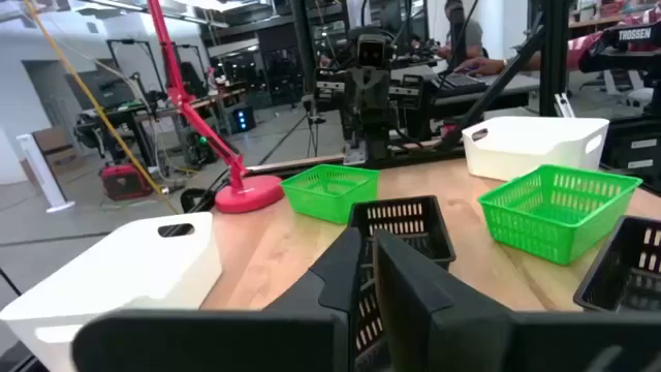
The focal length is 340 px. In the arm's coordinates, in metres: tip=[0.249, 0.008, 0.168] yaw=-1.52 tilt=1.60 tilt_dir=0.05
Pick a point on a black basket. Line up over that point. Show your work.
Black basket: at (621, 285)
Spot straight below the gripper: below the image
Offset right in the image ≈ 0.231 m
Offset up in the image ≈ 0.166 m
Image right, in the arm's axes = (cos(yaw), sin(yaw)) = (cos(-1.52), sin(-1.52)) = (0.051, -0.999)
Image up, in the arm's axes = (-sin(yaw), cos(yaw)) = (0.999, 0.051)
Move = offset right · image right + offset up · image up = 0.231 · (0.051, -0.999) + 0.166 · (0.999, 0.051) = (0.178, -0.222) m
Goal = tip + move = (0.249, 0.008) + (0.178, -0.222) = (0.427, -0.214) m
Distance to move = √(0.178² + (-0.222)²) = 0.285 m
Lined up already (within 0.02 m)? 0.285 ≥ 0.02, so no
